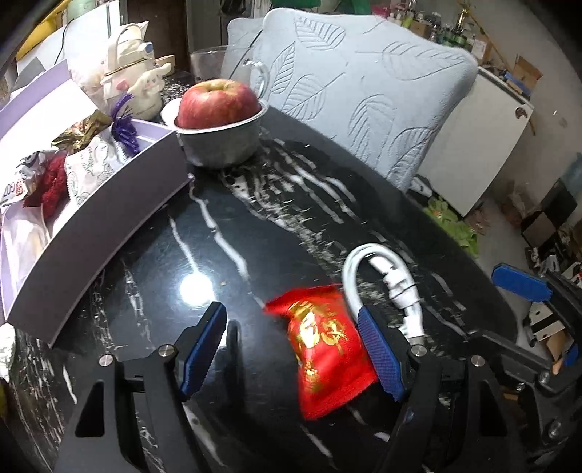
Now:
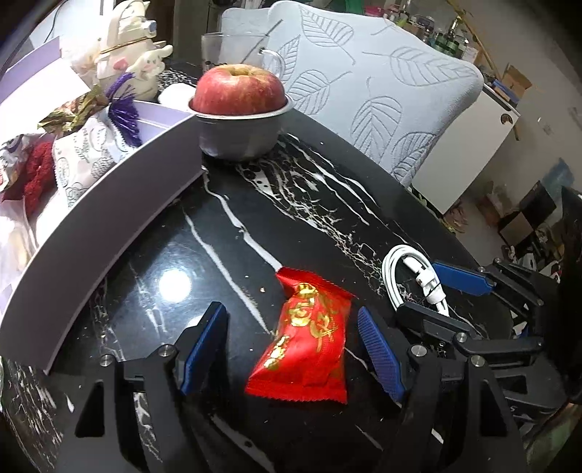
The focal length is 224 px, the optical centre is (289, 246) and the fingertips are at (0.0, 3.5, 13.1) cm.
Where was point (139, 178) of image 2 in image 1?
[129, 187]
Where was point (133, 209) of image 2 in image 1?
[125, 213]
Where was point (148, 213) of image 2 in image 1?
[140, 216]
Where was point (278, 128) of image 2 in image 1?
[255, 135]
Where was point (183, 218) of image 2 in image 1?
[168, 221]
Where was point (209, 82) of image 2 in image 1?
[185, 100]
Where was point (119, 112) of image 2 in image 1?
[121, 130]
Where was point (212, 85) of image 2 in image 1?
[187, 103]
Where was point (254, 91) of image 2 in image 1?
[222, 104]
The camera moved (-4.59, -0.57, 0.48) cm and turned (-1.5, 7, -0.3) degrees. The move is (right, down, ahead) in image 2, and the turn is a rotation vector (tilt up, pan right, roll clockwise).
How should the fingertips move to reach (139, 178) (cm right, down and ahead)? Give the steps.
Match in image 1: (129, 187)
Lens distortion: too large to triangulate
Depth by eye ≈ 11.6 cm
Right of the camera ≈ -9.7 cm
Down from the camera ≈ -4.4 cm
Offset = (right, down, depth) − fingertips = (-9.7, -4.4, 11.6) − (0.0, 3.5, 13.1) = (-9.7, -7.9, -1.5) cm
Is that point where the fingertips would close? no
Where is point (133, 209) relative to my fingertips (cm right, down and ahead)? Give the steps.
Match in image 1: (125, 213)
Lens distortion: too large to triangulate
Depth by eye ≈ 12.3 cm
Right of the camera ≈ -10.6 cm
Down from the camera ≈ -2.5 cm
Offset = (right, down, depth) − fingertips = (-10.6, -2.5, 12.3) − (0.0, 3.5, 13.1) = (-10.6, -6.0, -0.8) cm
Is that point where the fingertips would close? no
